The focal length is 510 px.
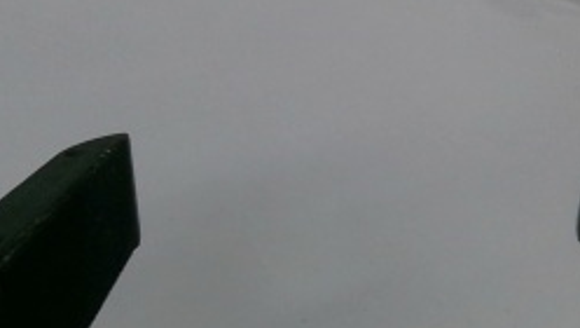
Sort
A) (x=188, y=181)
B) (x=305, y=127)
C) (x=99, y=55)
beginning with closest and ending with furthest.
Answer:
1. (x=188, y=181)
2. (x=305, y=127)
3. (x=99, y=55)

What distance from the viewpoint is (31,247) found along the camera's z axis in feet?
0.217

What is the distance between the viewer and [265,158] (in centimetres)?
22.3

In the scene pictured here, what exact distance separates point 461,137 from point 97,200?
191mm

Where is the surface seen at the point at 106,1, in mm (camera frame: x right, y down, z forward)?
(-113, -100, 309)

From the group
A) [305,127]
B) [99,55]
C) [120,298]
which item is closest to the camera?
[120,298]

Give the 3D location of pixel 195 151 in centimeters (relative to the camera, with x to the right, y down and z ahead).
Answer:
(-4.1, -0.6, 22.5)

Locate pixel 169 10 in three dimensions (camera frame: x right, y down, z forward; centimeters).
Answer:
(-7.3, -9.3, 30.4)

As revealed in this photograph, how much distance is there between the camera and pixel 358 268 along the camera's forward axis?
0.187 metres

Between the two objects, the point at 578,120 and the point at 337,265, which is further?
the point at 578,120

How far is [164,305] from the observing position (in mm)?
175

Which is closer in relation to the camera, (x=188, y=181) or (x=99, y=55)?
(x=188, y=181)

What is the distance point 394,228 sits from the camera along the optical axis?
7.82 inches

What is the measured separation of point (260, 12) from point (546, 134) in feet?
0.571

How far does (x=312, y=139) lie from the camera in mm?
231

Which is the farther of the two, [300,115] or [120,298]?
[300,115]

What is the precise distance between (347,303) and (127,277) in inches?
3.03

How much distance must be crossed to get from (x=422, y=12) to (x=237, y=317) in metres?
0.225

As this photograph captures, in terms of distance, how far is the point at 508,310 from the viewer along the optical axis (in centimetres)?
17.7

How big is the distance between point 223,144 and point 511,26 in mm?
198

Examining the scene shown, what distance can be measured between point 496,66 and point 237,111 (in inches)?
5.77

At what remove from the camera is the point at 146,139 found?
0.749 ft

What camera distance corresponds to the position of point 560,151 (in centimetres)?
23.1
